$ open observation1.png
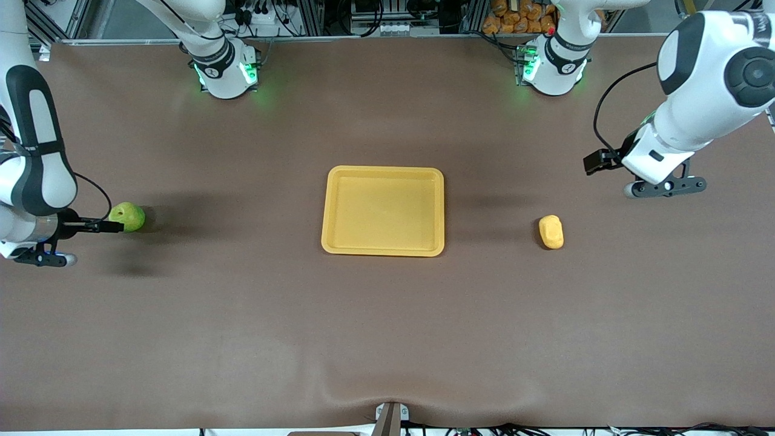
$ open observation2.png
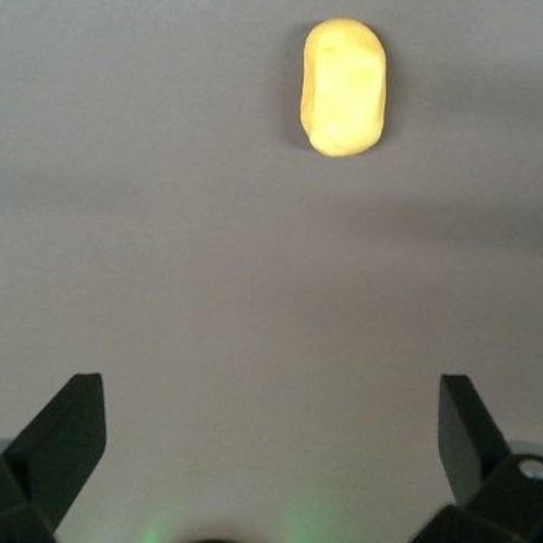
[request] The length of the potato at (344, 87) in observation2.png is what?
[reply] About 0.089 meters
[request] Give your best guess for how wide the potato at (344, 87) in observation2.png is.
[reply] About 0.056 meters
